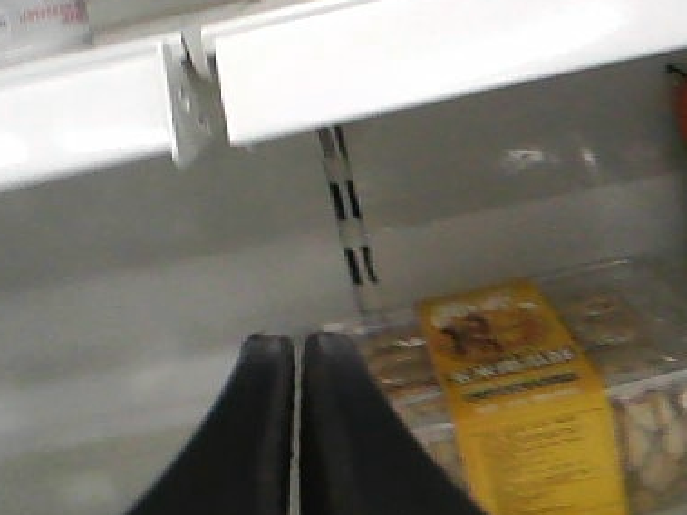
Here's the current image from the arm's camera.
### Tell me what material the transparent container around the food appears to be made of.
Clear plastic

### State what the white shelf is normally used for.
Holding or displaying goods

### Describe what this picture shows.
A dark two-fingered gripper points toward a mostly empty white shelf unit holding clear packaged food with a yellow label.

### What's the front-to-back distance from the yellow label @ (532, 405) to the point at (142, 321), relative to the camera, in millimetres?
My estimate is 238 millimetres.

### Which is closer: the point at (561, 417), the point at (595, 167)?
The point at (561, 417) is closest.

